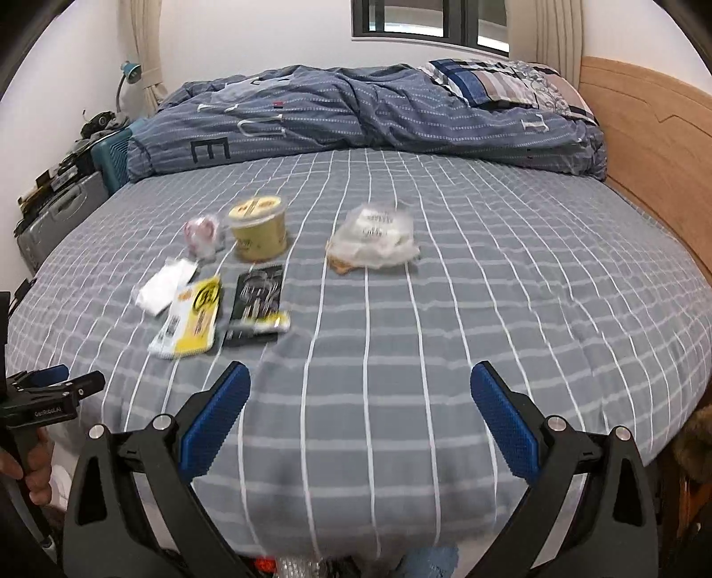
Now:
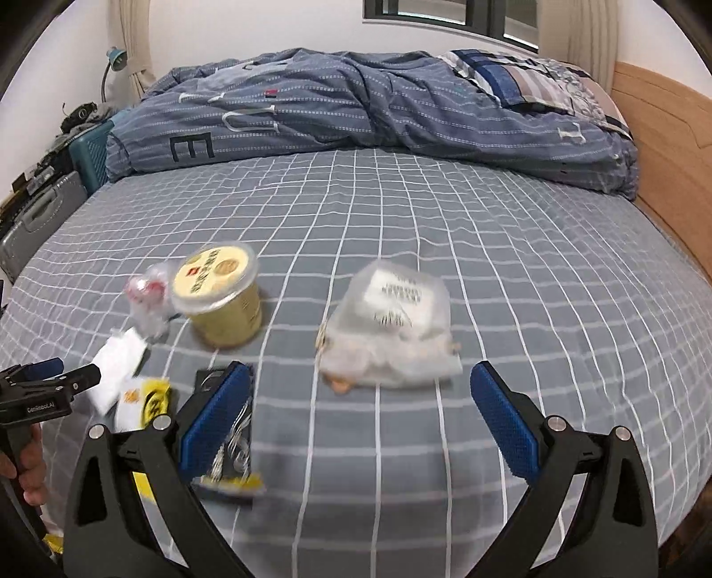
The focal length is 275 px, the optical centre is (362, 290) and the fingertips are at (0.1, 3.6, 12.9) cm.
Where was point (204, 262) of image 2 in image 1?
[250, 204]
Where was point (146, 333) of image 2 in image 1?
[199, 255]
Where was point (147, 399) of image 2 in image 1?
[199, 293]
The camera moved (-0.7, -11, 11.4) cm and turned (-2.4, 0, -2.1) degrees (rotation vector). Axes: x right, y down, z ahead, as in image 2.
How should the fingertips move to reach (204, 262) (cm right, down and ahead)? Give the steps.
Same point in image 1: (250, 204)
Lens distortion: too large to triangulate
Depth by eye ≈ 21.5 cm
Right of the camera ≈ -14.0 cm
Down from the camera ≈ -2.4 cm
From the fingertips = (right, down, depth) - fingertips = (-14.0, -2.4, 21.5) - (0.1, 3.6, 12.9) = (-14.1, -6.0, 8.6) cm
If I closed now, would that point be between the fingertips? no
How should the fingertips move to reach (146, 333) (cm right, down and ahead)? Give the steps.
Same point in image 1: (199, 255)
Lens distortion: too large to triangulate
Depth by eye ≈ 21.6 cm
Right of the camera ≈ -22.3 cm
Down from the camera ≈ 4.4 cm
From the fingertips = (right, down, depth) - fingertips = (-22.3, 4.4, 21.6) - (0.1, 3.6, 12.9) = (-22.4, 0.8, 8.7) cm
If I closed now, would that point be between the fingertips? no
